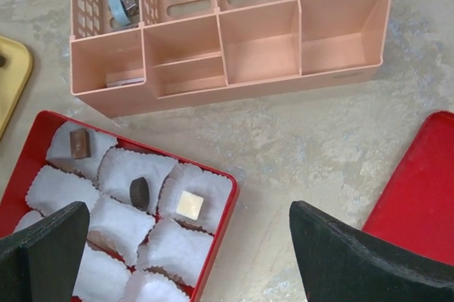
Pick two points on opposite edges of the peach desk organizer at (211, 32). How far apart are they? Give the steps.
True span ~ 33.1 cm
Edge pixels: (70, 47), (383, 47)
Apparent span = 383 - 70 = 313 px
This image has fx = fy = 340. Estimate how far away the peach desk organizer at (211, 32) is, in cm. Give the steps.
Depth = focal length * true span / apparent span = 340 * 33.1 / 313 = 36.0 cm
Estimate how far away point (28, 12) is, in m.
0.498
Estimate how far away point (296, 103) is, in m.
0.405
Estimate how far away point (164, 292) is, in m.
0.384
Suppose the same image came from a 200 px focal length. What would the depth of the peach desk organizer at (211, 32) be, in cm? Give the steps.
Depth = focal length * true span / apparent span = 200 * 33.1 / 313 = 21.2 cm
